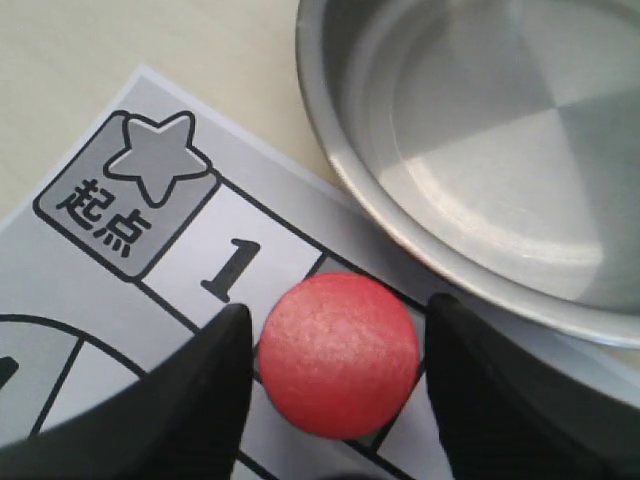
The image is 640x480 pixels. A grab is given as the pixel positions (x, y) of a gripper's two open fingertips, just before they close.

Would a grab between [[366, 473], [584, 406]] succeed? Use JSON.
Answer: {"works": false, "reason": "slips"}

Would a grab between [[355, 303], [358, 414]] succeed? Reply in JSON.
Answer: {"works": false, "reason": "too_narrow"}

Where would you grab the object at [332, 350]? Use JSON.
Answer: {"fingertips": [[234, 388], [440, 325]]}

